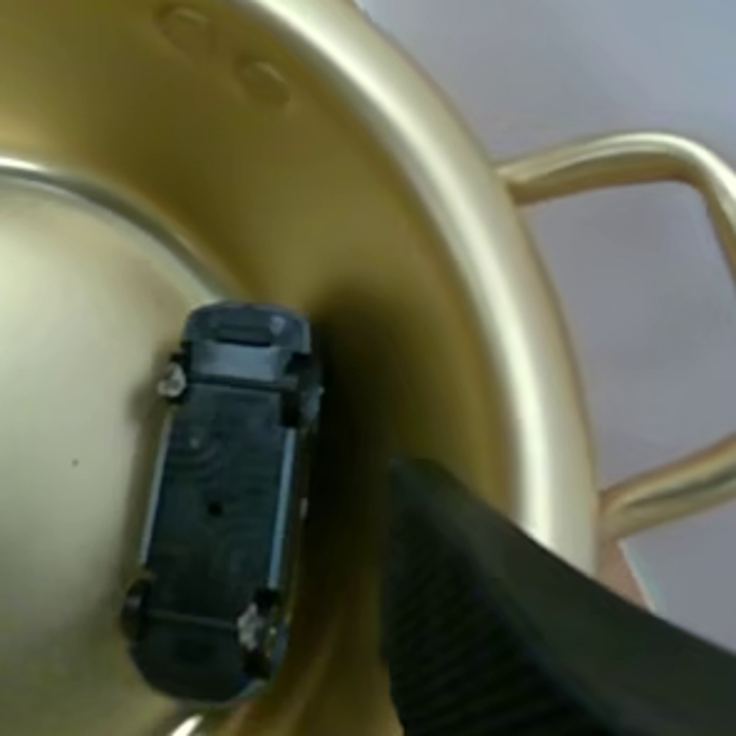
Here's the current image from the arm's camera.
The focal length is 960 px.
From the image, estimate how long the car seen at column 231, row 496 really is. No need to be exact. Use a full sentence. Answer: At its longest, the car seen at column 231, row 496 measures roughly 7 cm.
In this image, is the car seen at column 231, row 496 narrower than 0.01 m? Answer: no
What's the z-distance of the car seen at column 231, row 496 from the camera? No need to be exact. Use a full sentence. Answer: The car seen at column 231, row 496 appears at a camera distance of 16 cm.
